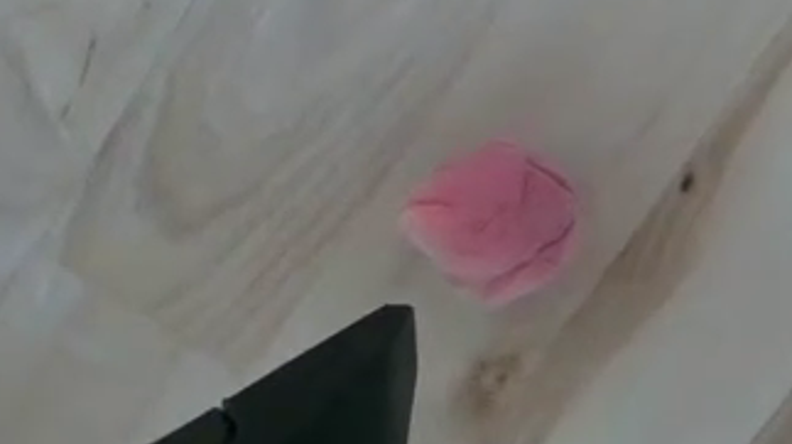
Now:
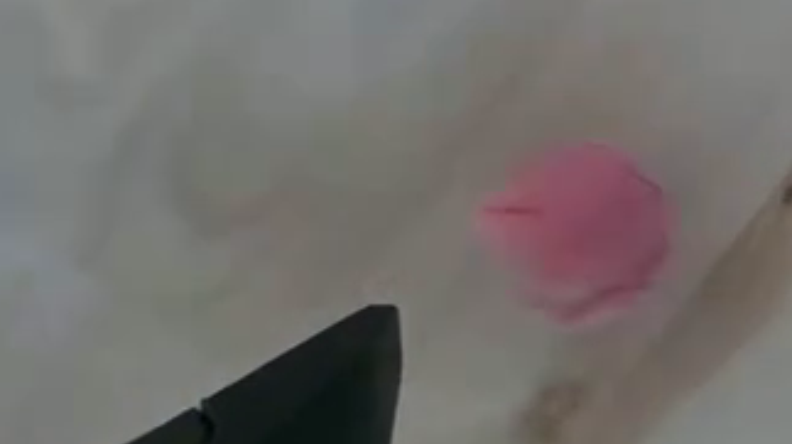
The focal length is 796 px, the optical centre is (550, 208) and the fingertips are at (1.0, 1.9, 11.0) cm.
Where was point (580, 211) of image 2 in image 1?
[498, 202]
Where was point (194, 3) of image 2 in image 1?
[158, 30]
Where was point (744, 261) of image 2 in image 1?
[649, 241]
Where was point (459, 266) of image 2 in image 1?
[393, 254]
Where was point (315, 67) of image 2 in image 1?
[264, 83]
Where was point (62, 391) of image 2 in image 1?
[50, 379]
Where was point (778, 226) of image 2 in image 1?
[678, 211]
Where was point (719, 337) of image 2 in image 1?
[630, 310]
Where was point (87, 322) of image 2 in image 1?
[71, 316]
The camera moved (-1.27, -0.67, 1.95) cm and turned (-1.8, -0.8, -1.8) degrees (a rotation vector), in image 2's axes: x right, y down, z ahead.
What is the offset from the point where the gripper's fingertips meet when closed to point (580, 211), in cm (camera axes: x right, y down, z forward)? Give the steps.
Match in image 1: (498, 202)
Lens distortion: small
Corrected for the turn = (498, 202) rotated by (1.8, 0.8, 1.8) degrees = (510, 176)
Disparity in x = 510 − 580 = -70 px
Pixels from centre = 510 − 550 = -40 px
Depth = (focal length × move right − pixels from centre × move ahead) ÷ disparity = (796 × (-1.27) − (-40) × 1.95) ÷ (-70) = (-1010.92 − (-78)) ÷ (-70) = -932.92 ÷ (-70) = 13.3 cm
Right of the camera = (x − centre x) × depth ÷ focal length = (580 − 550) × 13.3 ÷ 796 = 0.5 cm
Down from the camera = (y − centre y) × depth ÷ focal length = (211 − 208) × 13.3 ÷ 796 = 0.1 cm
From the fingertips = (right, down, depth) − fingertips = (0.5, 0.1, 13.3) − (1.0, 1.9, 11.0) = (-0.5, -1.8, 2.3) cm
Between the fingers? no
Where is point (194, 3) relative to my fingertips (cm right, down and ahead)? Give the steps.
Match in image 1: (158, 30)
Lens distortion: small, but the parallax is too slight for a reliable depth
Depth ≈ 12.9 cm
Right of the camera = (x − centre x) × depth ÷ focal length = (194 − 550) × 12.9 ÷ 796 = -5.8 cm
Down from the camera = (y − centre y) × depth ÷ focal length = (3 − 208) × 12.9 ÷ 796 = -3.3 cm
From the fingertips = (right, down, depth) − fingertips = (-5.8, -3.3, 12.9) − (1.0, 1.9, 11.0) = (-6.8, -5.2, 1.9) cm
Between the fingers? no
